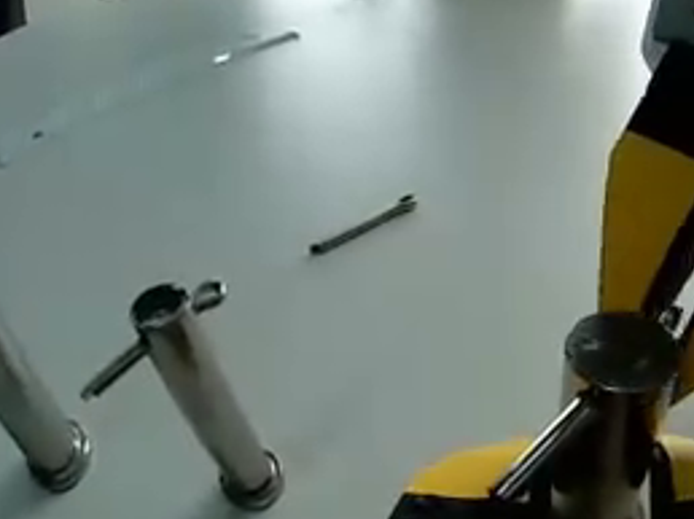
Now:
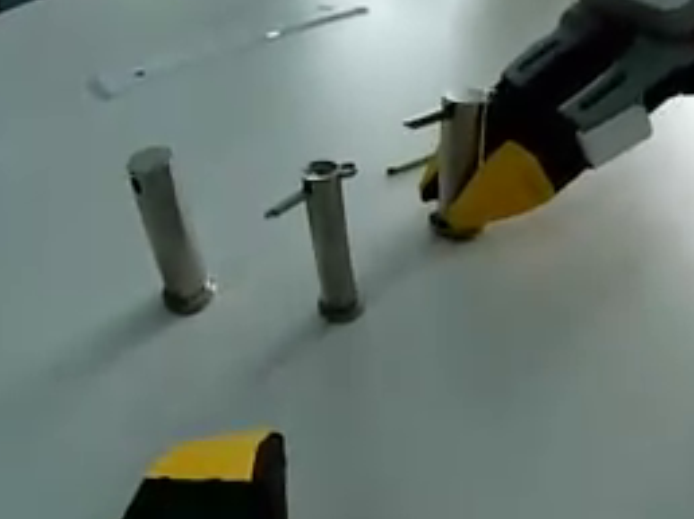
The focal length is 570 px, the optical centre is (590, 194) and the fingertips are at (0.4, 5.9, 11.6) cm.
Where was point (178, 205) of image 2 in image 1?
[3, 348]
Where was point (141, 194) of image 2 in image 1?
out of view
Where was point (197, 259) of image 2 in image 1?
[52, 415]
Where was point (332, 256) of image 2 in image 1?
[213, 421]
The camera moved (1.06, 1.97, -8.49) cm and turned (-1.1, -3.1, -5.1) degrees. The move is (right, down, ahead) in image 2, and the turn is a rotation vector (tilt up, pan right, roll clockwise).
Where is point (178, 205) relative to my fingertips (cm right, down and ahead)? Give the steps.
Match in image 1: (3, 348)
Lens distortion: too large to triangulate
Depth ≈ 16.8 cm
Right of the camera ≈ -15.0 cm
Down from the camera ≈ 0.4 cm
Offset = (right, down, depth) − fingertips = (-15.0, 0.4, 16.8) − (0.4, 5.9, 11.6) = (-15.4, -5.5, 5.2) cm
Between the fingers? no
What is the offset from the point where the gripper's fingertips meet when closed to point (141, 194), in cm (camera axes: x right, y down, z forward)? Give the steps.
Match in image 1: out of view, so can't triangulate
Depth ≈ 15.5 cm
Right of the camera ≈ -15.8 cm
Down from the camera ≈ 0.0 cm
Offset = (right, down, depth) − fingertips = (-15.8, 0.0, 15.5) − (0.4, 5.9, 11.6) = (-16.2, -5.9, 3.9) cm
Between the fingers? no
